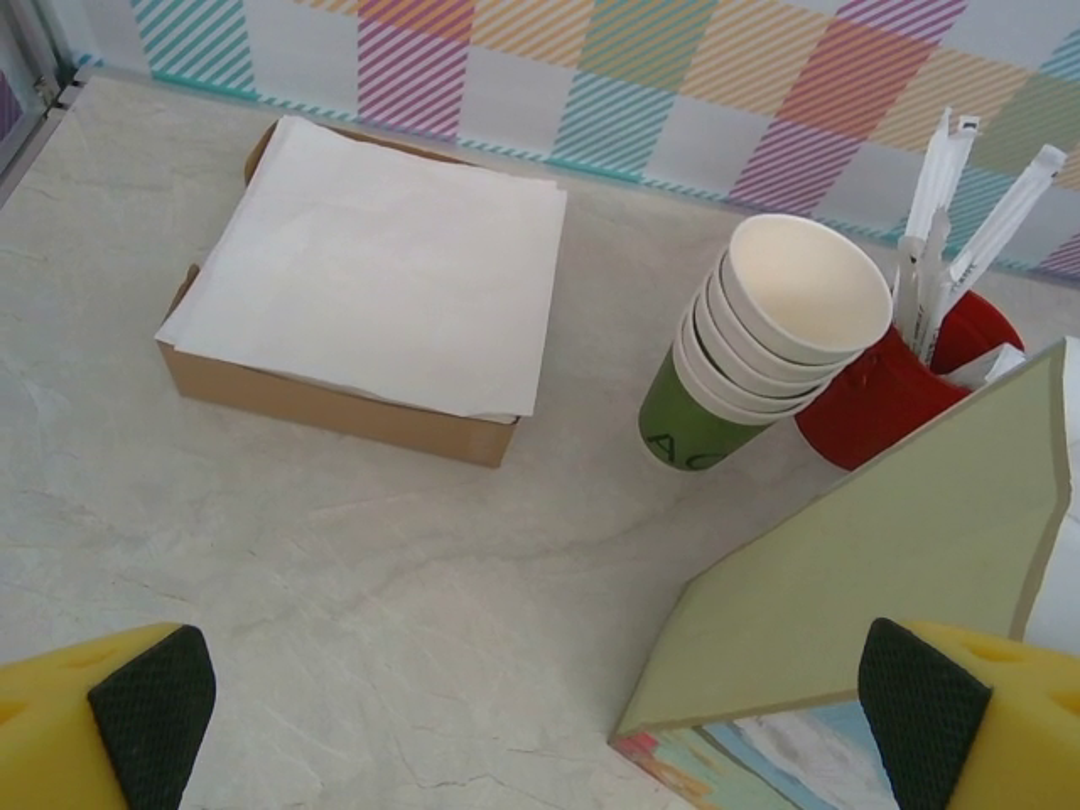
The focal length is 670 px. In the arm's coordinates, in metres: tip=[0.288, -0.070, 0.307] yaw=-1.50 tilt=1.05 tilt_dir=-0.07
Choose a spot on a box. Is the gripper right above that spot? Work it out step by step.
Box: at (947, 532)
Going straight down, the gripper lands at: (396, 784)
Offset right in the picture ≈ 0.133 m
Offset up in the picture ≈ 0.050 m
Picture right, in the arm's axes = (cos(yaw), sin(yaw)) = (cos(-1.50), sin(-1.50)) = (0.071, -0.997)
Picture up, in the arm's axes = (-sin(yaw), cos(yaw)) = (0.997, 0.071)
Move = offset right · picture right + offset up · picture up = 0.133 · (0.071, -0.997) + 0.050 · (0.997, 0.071) = (0.059, -0.129) m
Target = tip + move = (0.288, -0.070) + (0.059, -0.129) = (0.347, -0.199) m
Distance to move = √(0.059² + (-0.129)²) = 0.142 m
Lined up (within 0.02 m)? 0.142 ≥ 0.02, so no
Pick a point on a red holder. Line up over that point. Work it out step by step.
Red holder: at (886, 395)
Going straight down, the gripper lands at: (396, 784)
Offset right in the picture ≈ 0.282 m
Offset up in the picture ≈ 0.215 m
Picture right, in the arm's axes = (cos(yaw), sin(yaw)) = (cos(-1.50), sin(-1.50)) = (0.071, -0.997)
Picture up, in the arm's axes = (-sin(yaw), cos(yaw)) = (0.997, 0.071)
Move = offset right · picture right + offset up · picture up = 0.282 · (0.071, -0.997) + 0.215 · (0.997, 0.071) = (0.234, -0.266) m
Target = tip + move = (0.288, -0.070) + (0.234, -0.266) = (0.522, -0.336) m
Distance to move = √(0.234² + (-0.266)²) = 0.354 m
Lined up already (within 0.02 m)? 0.354 ≥ 0.02, so no
